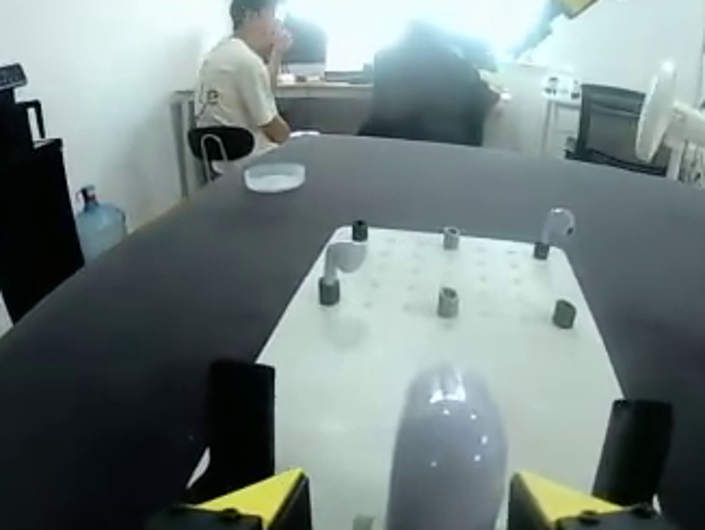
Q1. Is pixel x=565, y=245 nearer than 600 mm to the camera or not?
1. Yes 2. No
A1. 1

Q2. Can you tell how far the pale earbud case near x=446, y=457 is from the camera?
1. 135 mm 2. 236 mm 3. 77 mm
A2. 3

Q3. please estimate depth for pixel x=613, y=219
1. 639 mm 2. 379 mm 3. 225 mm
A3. 2

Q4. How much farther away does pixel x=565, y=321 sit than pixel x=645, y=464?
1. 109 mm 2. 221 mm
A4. 1

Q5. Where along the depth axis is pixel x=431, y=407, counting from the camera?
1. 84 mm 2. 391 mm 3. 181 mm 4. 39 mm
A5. 1

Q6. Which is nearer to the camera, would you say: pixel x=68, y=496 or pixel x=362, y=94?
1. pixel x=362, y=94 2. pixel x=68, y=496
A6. 2

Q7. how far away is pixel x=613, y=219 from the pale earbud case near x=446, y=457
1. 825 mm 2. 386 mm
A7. 2

